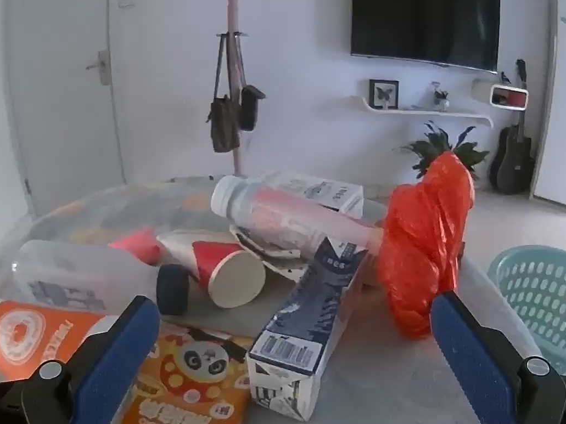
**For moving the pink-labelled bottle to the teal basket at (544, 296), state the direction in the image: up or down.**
Down

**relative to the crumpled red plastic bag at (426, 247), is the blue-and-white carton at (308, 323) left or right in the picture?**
Left

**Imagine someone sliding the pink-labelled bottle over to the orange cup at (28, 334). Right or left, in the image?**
Left

